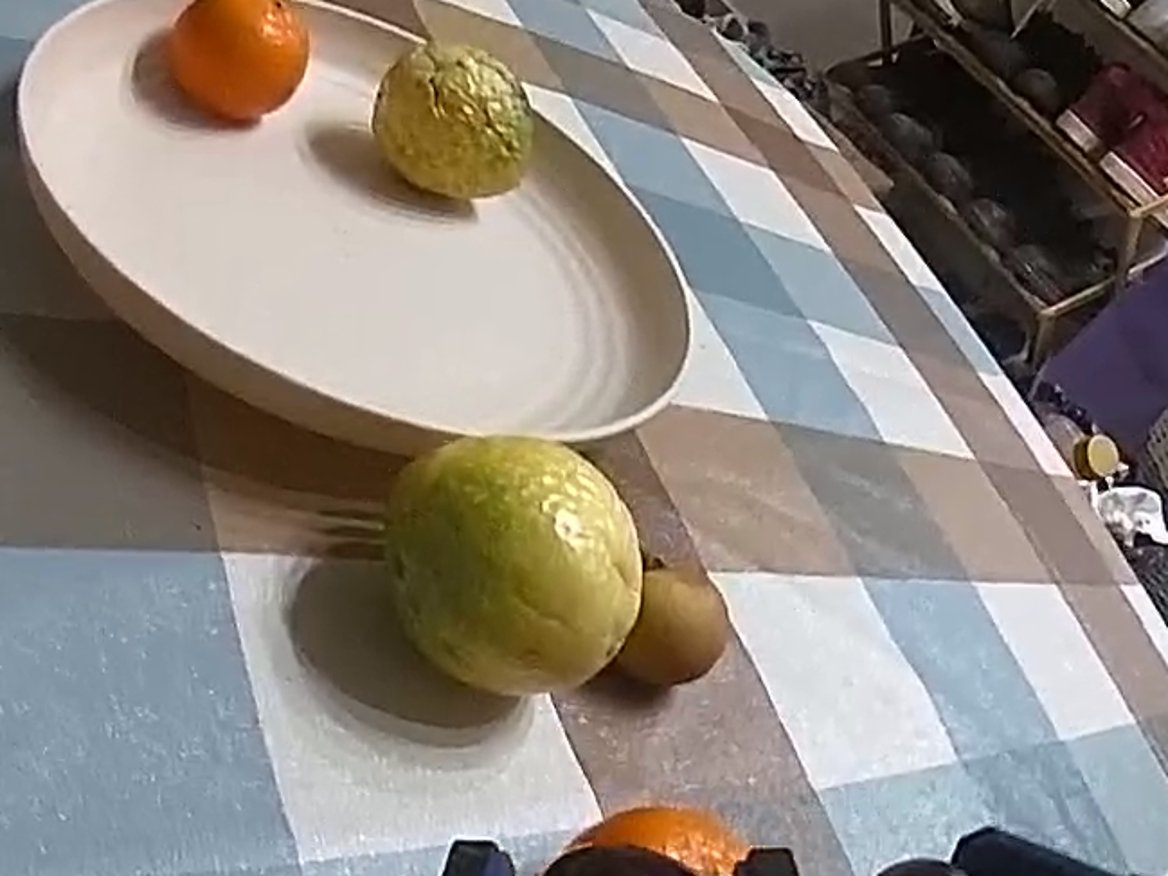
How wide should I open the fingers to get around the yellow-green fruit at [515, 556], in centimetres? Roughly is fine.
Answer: I'd put it at 5 centimetres.
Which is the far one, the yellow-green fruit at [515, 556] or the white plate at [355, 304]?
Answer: My answer is the white plate.
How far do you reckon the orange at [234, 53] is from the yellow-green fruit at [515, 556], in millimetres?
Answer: That's roughly 188 millimetres.
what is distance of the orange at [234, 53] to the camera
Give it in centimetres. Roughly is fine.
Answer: That's 27 centimetres.
